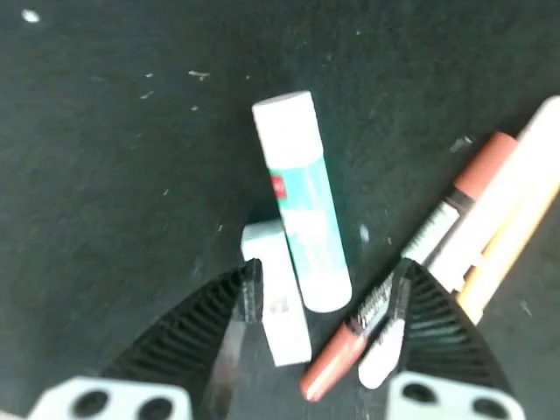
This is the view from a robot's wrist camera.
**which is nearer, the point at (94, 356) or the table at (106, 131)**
table at (106, 131)

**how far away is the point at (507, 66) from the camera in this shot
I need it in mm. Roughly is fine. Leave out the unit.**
156

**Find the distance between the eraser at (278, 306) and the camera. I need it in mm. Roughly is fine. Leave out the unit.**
161

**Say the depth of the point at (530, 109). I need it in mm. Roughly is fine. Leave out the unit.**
163

